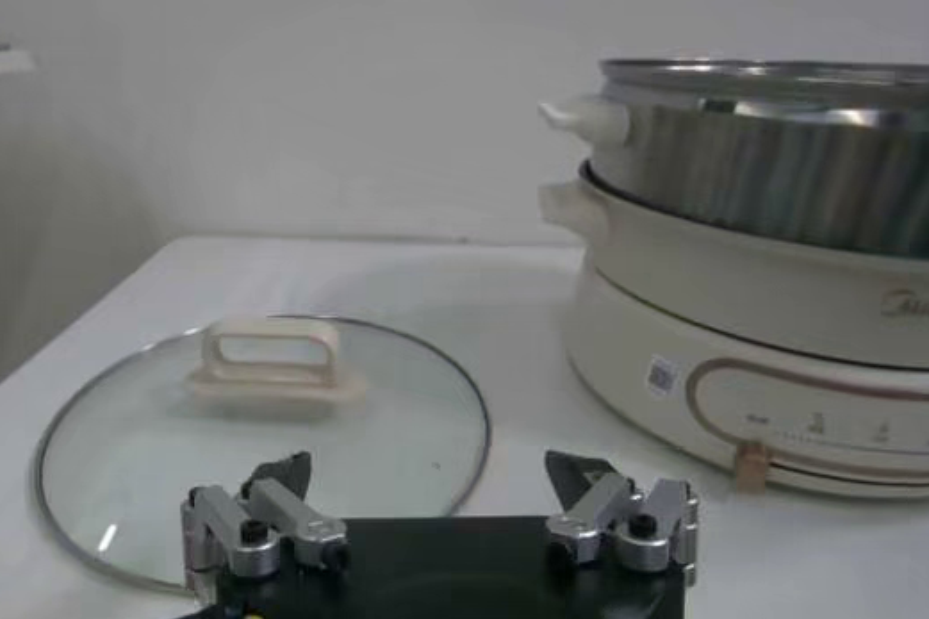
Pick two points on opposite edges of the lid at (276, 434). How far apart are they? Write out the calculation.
Actual span ≈ 28.2 cm
Edges: (38, 502), (471, 379)
Span in the image = √((471 - 38)² + (502 - 379)²) = 450 px
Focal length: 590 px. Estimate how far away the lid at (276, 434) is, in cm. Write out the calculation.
Distance from the camera = focal length · actual span / span in the image = 590 · 28.2 / 450 = 37.0 cm
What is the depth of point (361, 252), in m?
0.687
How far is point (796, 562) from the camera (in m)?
0.294
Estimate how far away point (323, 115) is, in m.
0.668
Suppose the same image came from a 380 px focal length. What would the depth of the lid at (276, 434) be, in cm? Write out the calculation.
Distance from the camera = focal length · actual span / span in the image = 380 · 28.2 / 450 = 23.8 cm
